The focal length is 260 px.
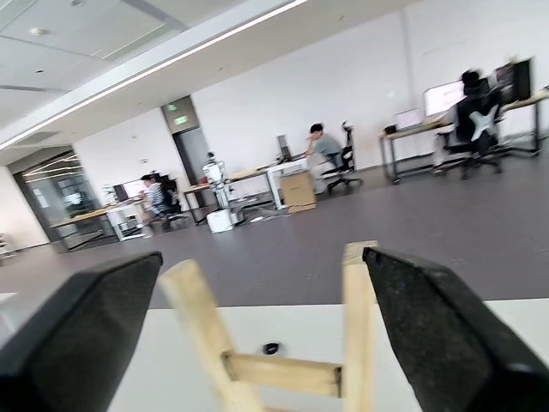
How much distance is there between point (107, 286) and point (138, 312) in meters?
0.020

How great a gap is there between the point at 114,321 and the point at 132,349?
18 millimetres

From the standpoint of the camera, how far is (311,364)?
0.205 meters

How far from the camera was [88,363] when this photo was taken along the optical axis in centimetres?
6.1

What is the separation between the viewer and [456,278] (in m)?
0.067

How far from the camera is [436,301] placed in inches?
2.50

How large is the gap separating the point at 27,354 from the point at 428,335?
0.088 metres

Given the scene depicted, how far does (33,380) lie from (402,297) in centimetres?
8.9

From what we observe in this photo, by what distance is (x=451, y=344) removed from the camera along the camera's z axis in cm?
6.0

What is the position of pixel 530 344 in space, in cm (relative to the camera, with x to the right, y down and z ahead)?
(30.1, 13.3, 29.4)

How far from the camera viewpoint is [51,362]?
0.171 ft

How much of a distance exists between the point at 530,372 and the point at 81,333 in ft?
0.299

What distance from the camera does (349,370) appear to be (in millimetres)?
188

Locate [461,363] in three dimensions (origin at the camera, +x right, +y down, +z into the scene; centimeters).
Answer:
(4.3, 3.0, 5.8)

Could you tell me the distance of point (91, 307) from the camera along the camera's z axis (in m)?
0.062

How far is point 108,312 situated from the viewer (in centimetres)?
6.8

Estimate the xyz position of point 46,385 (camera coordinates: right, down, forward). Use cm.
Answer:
(-4.5, 3.2, 5.2)

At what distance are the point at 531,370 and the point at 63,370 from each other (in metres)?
0.092
